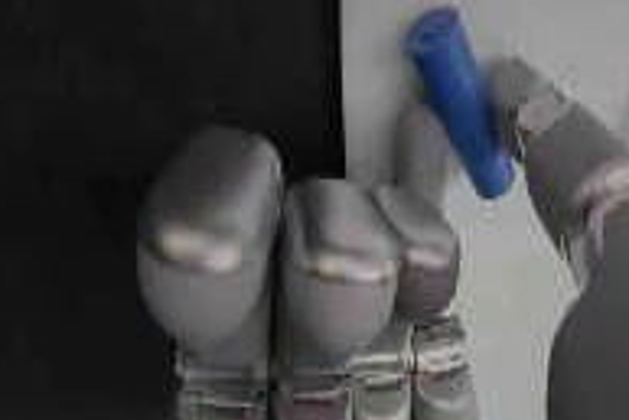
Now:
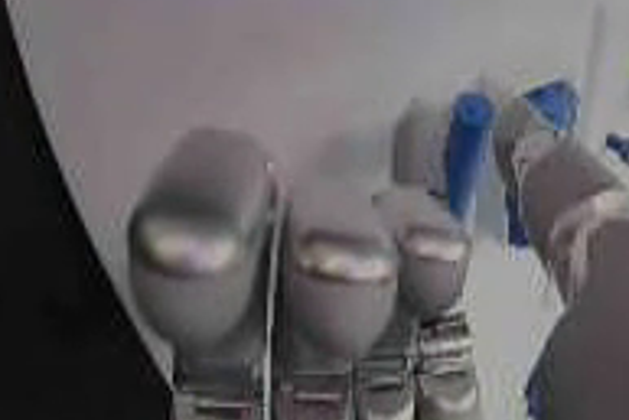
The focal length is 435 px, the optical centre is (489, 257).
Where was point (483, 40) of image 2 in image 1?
out of view
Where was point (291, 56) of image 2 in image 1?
out of view
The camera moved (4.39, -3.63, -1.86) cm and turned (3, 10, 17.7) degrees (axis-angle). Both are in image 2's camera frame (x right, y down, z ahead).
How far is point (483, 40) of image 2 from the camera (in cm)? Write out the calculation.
Match in image 1: out of view, so can't triangulate
Depth by eye: about 17.4 cm
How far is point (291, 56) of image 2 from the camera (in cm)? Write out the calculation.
Match in image 1: out of view, so can't triangulate
Depth by eye: about 12.0 cm
